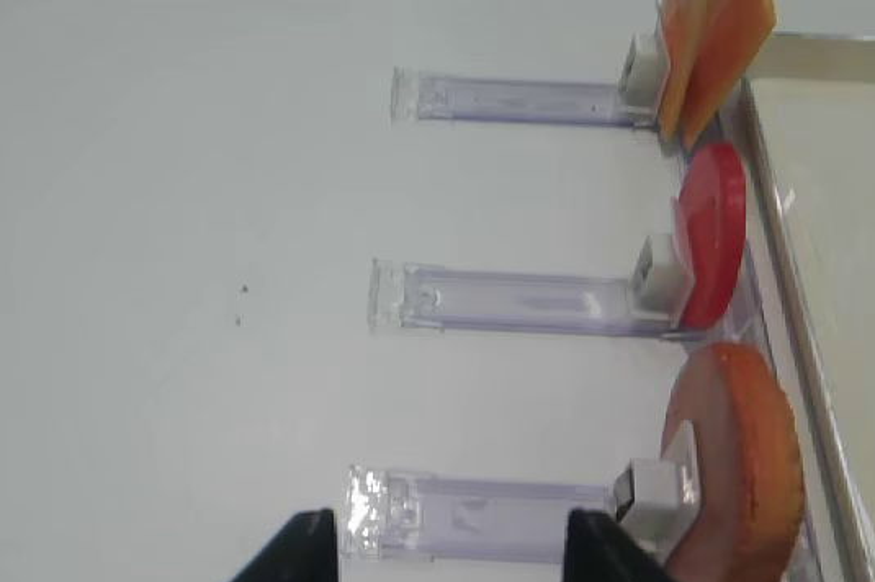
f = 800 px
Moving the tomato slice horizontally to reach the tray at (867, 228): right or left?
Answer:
right
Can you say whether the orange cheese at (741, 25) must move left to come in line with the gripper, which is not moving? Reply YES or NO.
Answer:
YES
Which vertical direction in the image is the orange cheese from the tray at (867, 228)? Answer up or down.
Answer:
up
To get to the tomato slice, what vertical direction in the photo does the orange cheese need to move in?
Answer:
down
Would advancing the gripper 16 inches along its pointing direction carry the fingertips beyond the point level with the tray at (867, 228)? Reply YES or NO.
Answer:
YES
